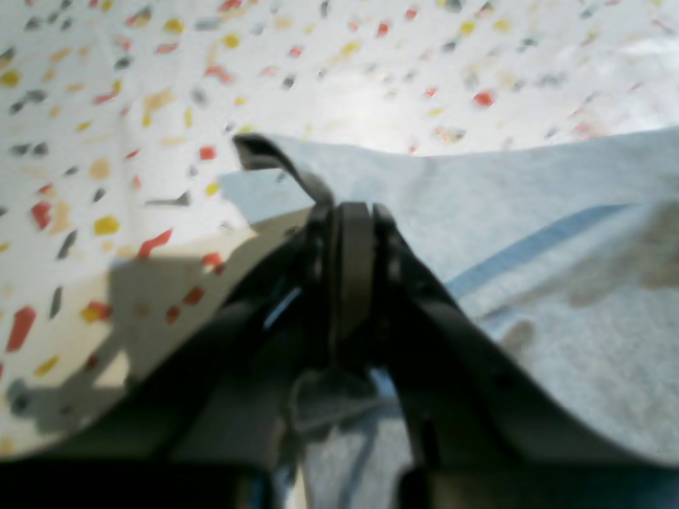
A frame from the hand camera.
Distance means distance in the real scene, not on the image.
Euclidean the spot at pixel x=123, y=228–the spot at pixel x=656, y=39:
36.0 centimeters
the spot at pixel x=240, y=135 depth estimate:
21.7 centimeters
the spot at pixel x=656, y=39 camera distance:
25.8 centimeters
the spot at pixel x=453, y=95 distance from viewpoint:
23.6 centimeters
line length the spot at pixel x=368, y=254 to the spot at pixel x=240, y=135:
15.2 centimeters
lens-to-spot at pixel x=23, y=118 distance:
21.4 centimeters
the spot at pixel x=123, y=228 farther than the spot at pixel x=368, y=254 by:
10.1 centimeters
